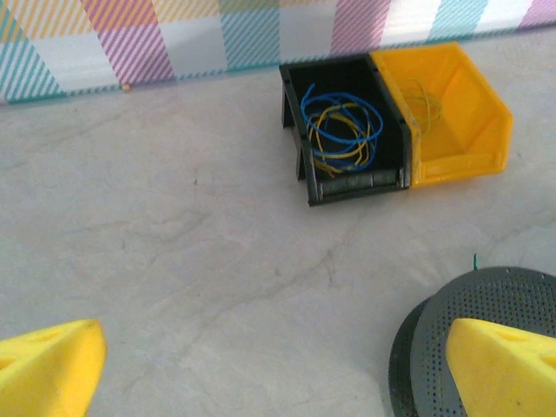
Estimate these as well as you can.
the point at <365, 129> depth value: 0.452 m
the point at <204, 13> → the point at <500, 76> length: 0.464 m
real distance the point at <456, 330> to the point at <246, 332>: 0.280 m
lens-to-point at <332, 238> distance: 0.394 m
